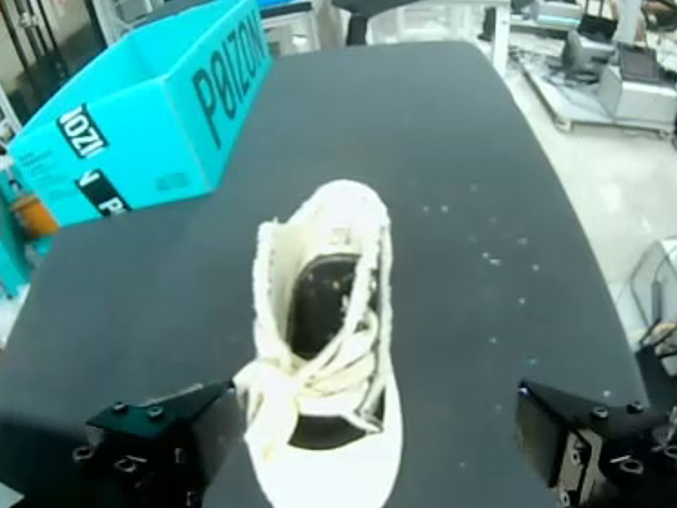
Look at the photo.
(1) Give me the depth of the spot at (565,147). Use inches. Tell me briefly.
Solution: The depth of the spot at (565,147) is 60.5 in.
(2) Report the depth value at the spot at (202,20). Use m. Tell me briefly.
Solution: From where the picture was taken, the spot at (202,20) is about 0.603 m away.
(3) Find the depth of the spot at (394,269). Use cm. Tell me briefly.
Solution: The range from the camera to the spot at (394,269) is 32.5 cm.
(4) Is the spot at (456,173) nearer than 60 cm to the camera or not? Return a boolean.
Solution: true
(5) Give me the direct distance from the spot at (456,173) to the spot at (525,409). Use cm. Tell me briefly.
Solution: The distance from the spot at (456,173) to the spot at (525,409) is 34.0 cm.
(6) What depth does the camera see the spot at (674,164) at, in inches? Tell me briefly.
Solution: The spot at (674,164) has a depth from the camera of 54.8 in.
